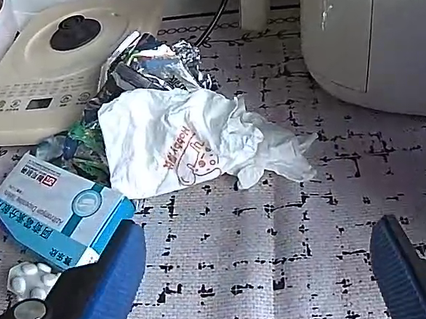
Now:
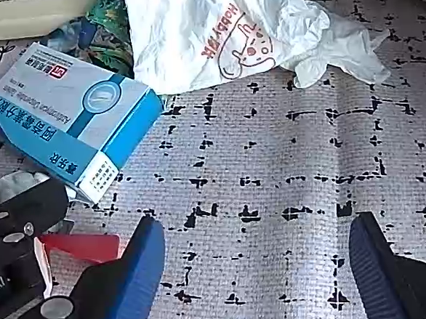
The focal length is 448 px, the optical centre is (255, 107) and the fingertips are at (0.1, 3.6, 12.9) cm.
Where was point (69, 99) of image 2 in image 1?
[60, 204]
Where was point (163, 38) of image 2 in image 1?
[132, 153]
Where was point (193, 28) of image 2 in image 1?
[155, 145]
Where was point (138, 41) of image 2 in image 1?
[112, 157]
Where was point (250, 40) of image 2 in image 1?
[200, 154]
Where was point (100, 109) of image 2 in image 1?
[86, 213]
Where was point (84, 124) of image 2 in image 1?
[75, 225]
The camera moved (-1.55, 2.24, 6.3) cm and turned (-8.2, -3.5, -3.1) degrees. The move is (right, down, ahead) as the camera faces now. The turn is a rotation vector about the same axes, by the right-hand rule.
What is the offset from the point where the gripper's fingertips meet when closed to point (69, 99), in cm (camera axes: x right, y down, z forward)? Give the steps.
In image 1: (60, 204)
Lens distortion: too large to triangulate
Depth by eye ≈ 22.5 cm
Right of the camera ≈ -9.9 cm
Down from the camera ≈ -0.4 cm
Offset = (right, down, depth) - fingertips = (-9.9, -0.4, 22.5) - (0.1, 3.6, 12.9) = (-10.0, -4.0, 9.6) cm
Would closing now pinch that exact spot? no
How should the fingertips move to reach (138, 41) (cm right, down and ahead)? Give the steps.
In image 1: (112, 157)
Lens distortion: too large to triangulate
Depth by eye ≈ 23.4 cm
Right of the camera ≈ -6.3 cm
Down from the camera ≈ -3.5 cm
Offset = (right, down, depth) - fingertips = (-6.3, -3.5, 23.4) - (0.1, 3.6, 12.9) = (-6.4, -7.1, 10.5) cm
Would closing now pinch that exact spot? no
